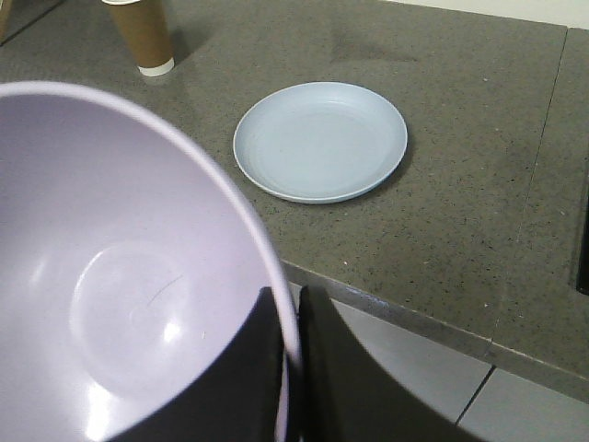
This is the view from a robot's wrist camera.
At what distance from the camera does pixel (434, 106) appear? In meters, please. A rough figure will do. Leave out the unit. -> 0.64
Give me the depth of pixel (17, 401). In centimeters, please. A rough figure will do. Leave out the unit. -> 15
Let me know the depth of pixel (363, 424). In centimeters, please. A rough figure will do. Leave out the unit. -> 6
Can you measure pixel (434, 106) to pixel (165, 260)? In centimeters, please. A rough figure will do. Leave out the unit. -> 56
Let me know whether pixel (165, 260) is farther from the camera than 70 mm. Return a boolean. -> true
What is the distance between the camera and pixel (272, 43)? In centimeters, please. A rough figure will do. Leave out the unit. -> 78
